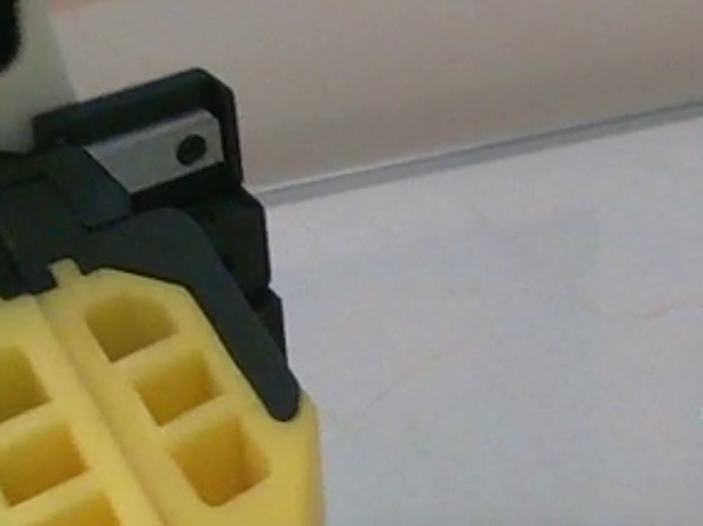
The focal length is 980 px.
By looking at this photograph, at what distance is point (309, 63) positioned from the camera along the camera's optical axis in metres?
0.678

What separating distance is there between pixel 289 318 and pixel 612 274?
17.1cm

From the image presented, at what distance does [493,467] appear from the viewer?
40.9 centimetres

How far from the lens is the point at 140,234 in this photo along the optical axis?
0.144 meters

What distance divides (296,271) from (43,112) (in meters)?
0.388

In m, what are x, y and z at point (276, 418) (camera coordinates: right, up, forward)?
(-0.010, -0.020, 0.129)

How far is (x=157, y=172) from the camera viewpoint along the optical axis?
6.80 inches

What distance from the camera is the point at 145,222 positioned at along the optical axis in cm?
14.5

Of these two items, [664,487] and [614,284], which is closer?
[664,487]

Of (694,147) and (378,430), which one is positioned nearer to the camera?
(378,430)

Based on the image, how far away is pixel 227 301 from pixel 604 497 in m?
0.288

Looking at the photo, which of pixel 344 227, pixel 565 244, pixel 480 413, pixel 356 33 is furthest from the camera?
pixel 356 33

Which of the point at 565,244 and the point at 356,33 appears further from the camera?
the point at 356,33

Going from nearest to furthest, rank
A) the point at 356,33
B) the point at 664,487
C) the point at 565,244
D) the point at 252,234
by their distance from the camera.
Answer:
1. the point at 252,234
2. the point at 664,487
3. the point at 565,244
4. the point at 356,33

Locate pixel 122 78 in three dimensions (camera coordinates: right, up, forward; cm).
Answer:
(-15.2, 12.4, 66.0)

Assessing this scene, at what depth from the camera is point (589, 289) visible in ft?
1.637

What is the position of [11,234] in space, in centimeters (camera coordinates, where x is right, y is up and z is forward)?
(-4.8, 0.4, 14.1)

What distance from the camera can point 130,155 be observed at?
16.8 centimetres

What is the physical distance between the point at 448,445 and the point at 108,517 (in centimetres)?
31.7

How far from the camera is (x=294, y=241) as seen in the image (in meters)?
0.576

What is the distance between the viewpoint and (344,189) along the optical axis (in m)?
0.627

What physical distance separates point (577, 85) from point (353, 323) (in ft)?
1.054

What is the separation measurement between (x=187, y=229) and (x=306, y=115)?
0.562 m
